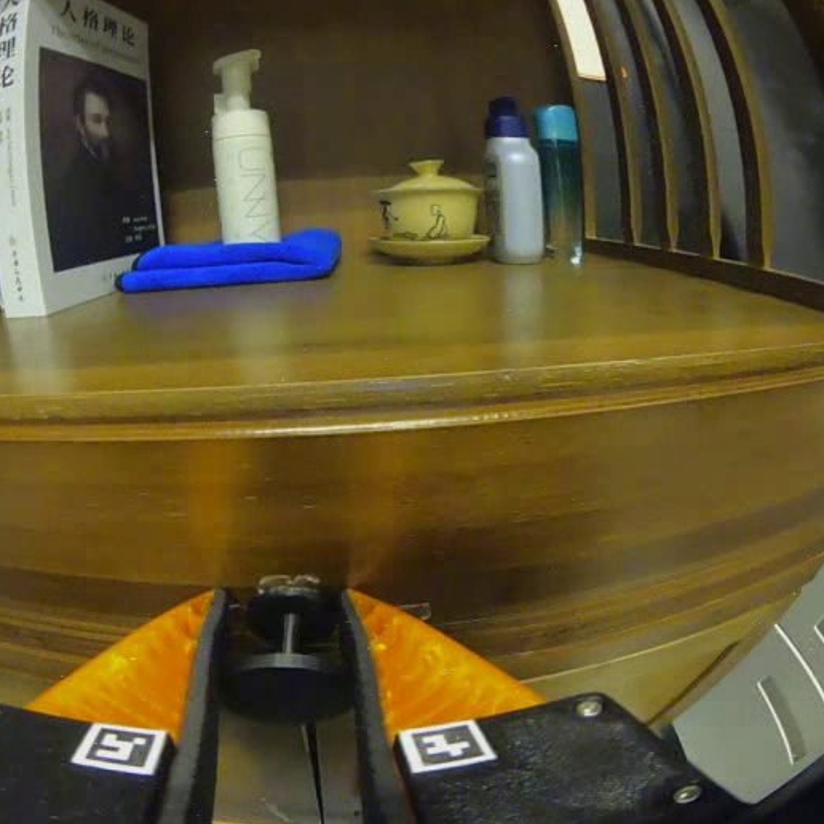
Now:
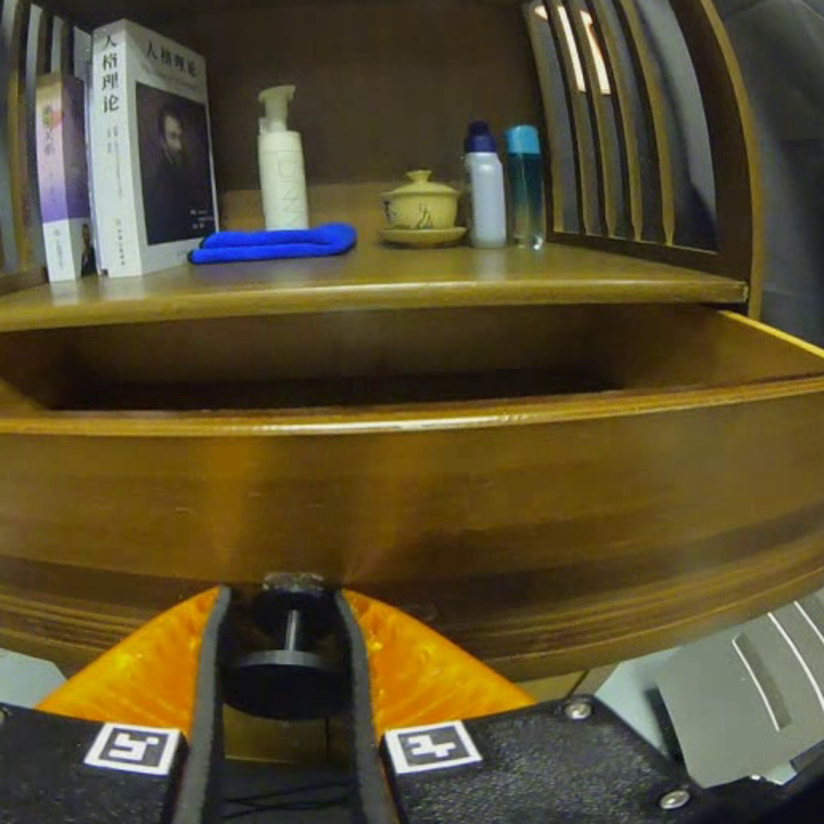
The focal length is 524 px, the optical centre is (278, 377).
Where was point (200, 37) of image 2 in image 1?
[142, 1]
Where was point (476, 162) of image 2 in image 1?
[503, 149]
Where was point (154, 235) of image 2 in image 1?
[62, 257]
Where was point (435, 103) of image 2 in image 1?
[437, 77]
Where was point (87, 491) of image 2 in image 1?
moved
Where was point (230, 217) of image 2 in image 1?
[179, 225]
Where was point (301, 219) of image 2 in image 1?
[269, 226]
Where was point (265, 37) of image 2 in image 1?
[225, 1]
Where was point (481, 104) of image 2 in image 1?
[496, 80]
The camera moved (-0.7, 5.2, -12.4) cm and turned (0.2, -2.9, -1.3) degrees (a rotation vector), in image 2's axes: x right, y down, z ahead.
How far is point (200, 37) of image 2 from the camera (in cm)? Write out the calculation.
Match in image 1: (142, 1)
Lens distortion: too large to triangulate
Depth by eye ≈ 51.1 cm
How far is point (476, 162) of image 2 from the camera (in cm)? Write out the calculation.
Match in image 1: (503, 149)
Lens distortion: too large to triangulate
Depth by eye ≈ 42.2 cm
